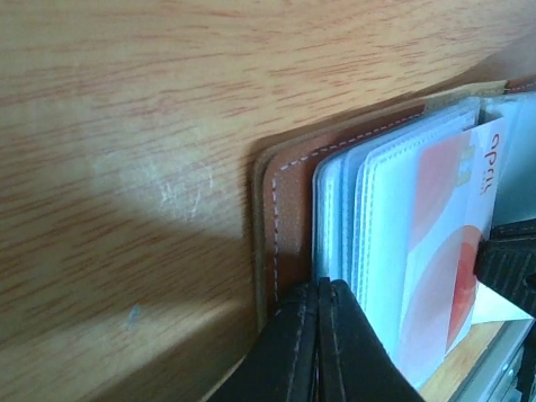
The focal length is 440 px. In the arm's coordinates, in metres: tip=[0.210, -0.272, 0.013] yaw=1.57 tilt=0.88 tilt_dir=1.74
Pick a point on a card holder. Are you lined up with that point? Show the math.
Card holder: at (291, 186)
Spot straight below the gripper: (295, 292)
Gap right in the picture ≈ -0.005 m
Gap up in the picture ≈ 0.029 m
Picture right, in the arm's axes = (cos(yaw), sin(yaw)) = (cos(1.57), sin(1.57)) = (0.001, 1.000)
Picture up, in the arm's axes = (-sin(yaw), cos(yaw)) = (-1.000, 0.001)
Move = gap right × picture right + gap up × picture up = -0.005 × (0.001, 1.000) + 0.029 × (-1.000, 0.001) = (-0.029, -0.005) m
Target = tip + move = (0.210, -0.272) + (-0.029, -0.005) = (0.181, -0.277) m
Distance to move = √((-0.029)² + (-0.005)²) = 0.029 m
Lined up (within 0.02 m)? 0.029 ≥ 0.02, so no
